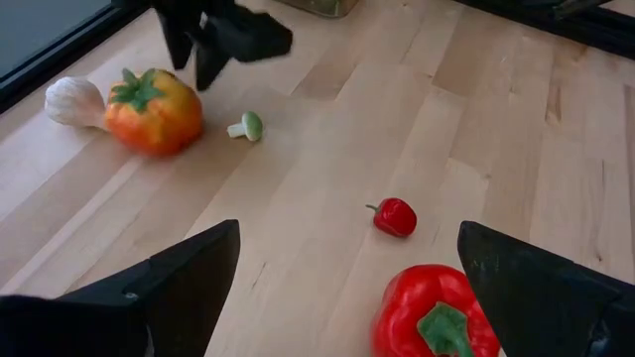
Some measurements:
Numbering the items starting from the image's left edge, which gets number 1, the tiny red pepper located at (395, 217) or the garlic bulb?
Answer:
the garlic bulb
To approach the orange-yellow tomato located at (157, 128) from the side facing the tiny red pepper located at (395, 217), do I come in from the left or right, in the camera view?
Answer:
right
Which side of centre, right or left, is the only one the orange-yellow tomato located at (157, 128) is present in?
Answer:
left
